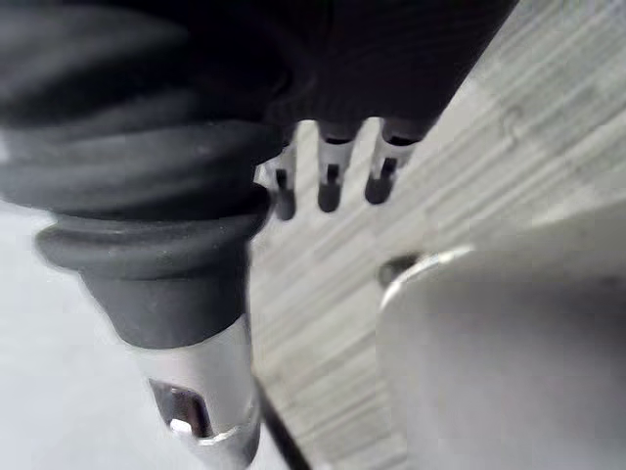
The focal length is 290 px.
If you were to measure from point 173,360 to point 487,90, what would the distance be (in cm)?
64.7

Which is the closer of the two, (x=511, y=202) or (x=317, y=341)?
(x=511, y=202)

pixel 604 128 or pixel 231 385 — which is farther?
pixel 604 128

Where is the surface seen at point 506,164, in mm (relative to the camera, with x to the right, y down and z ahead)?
(343, -140, 509)

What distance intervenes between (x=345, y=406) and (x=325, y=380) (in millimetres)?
68

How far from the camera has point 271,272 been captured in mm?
734

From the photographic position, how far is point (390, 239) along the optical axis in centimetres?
59.8

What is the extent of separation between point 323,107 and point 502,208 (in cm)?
54.9

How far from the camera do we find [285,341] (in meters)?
0.721

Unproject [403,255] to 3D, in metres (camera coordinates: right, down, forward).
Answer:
(0.194, 0.016, 0.587)

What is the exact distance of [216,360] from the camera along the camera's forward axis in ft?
0.223

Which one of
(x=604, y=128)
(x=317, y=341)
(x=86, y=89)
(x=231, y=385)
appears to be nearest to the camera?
(x=86, y=89)

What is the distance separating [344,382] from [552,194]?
1.711ft

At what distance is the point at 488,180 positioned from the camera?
52.1 centimetres

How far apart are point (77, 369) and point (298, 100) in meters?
0.605

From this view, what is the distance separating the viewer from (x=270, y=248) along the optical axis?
73.3 cm

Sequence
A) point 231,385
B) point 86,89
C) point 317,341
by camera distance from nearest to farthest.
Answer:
point 86,89, point 231,385, point 317,341

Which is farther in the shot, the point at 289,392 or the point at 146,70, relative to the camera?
the point at 289,392

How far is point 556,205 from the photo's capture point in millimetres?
479

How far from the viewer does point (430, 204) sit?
0.563 metres

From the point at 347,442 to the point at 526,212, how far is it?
0.576 m

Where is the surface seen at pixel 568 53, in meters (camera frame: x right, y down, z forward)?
(0.423, -0.311, 0.468)

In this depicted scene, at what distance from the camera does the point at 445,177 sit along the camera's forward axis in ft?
1.811
